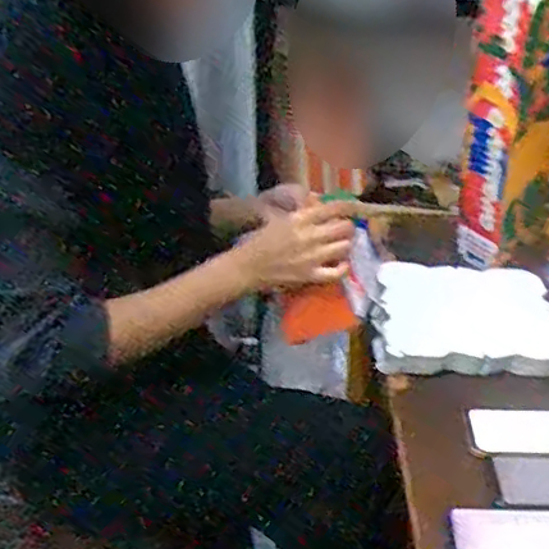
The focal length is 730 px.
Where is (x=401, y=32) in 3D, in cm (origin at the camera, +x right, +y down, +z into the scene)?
(34.2, -63.5, 199.5)

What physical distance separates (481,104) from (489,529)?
61.2 cm

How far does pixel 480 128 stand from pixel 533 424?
17.62 inches

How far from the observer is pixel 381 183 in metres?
1.882

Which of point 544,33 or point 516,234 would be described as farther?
point 516,234

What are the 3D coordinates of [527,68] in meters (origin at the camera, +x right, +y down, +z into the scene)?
(0.332, -0.267, 0.956)

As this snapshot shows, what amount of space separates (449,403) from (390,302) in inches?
7.73

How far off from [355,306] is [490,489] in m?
0.233

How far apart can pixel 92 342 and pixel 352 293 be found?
0.844 ft

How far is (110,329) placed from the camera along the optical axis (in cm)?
71.4

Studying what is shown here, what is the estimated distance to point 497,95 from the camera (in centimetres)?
99.5

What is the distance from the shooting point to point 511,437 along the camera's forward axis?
2.514 ft

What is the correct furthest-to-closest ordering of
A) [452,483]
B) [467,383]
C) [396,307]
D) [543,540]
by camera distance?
[396,307] > [467,383] > [452,483] > [543,540]

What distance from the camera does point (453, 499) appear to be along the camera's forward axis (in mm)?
690

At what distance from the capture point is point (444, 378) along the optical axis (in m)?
0.869

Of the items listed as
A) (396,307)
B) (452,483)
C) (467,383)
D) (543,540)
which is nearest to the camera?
(543,540)

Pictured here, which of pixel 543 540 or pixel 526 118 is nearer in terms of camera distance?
pixel 543 540

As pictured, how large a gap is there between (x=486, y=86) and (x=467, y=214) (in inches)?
7.02

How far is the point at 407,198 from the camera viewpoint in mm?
1901

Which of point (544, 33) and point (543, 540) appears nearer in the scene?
point (543, 540)

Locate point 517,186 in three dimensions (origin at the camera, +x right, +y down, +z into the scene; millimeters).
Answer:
(348, -125, 1032)

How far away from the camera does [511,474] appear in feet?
2.359

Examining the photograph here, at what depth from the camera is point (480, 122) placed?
103.1 centimetres
